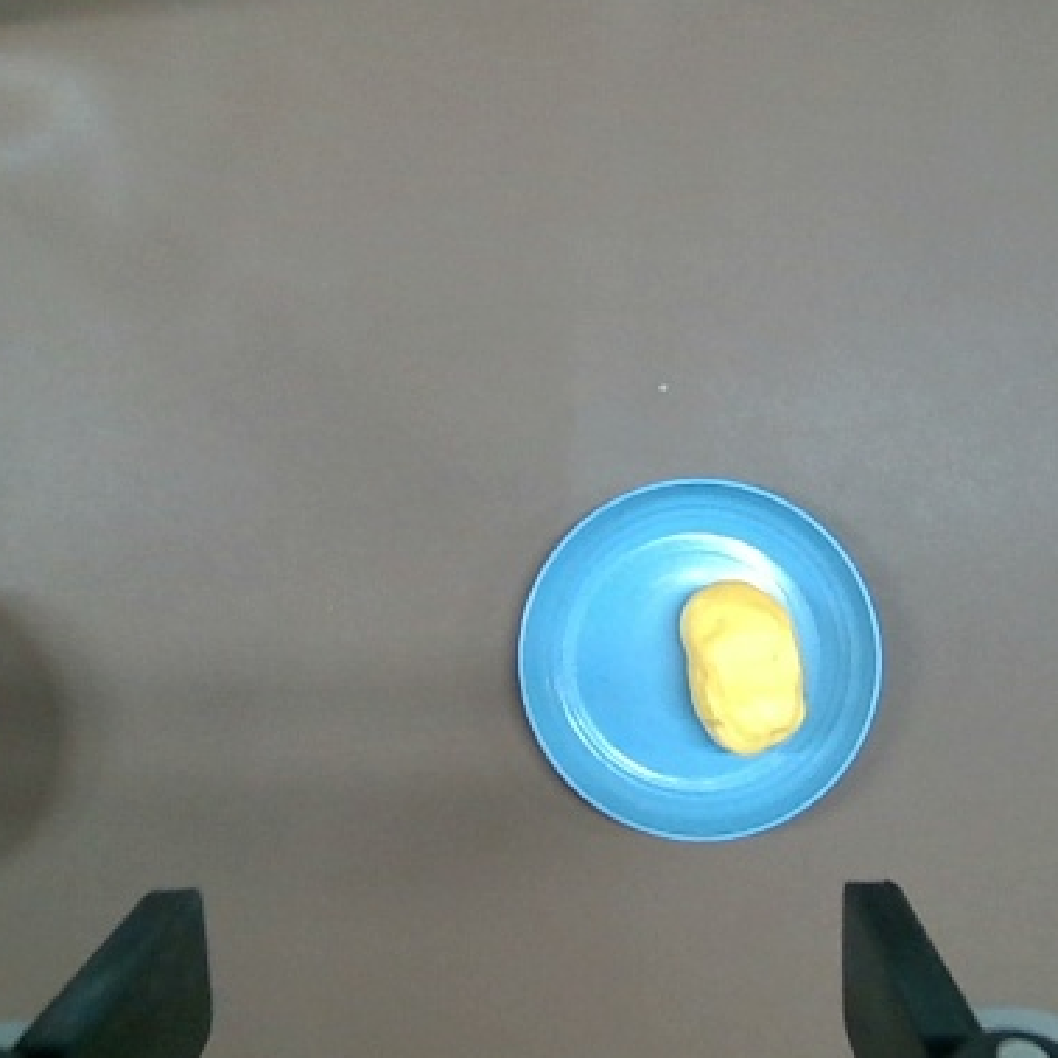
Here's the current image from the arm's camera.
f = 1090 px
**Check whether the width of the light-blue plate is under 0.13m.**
No

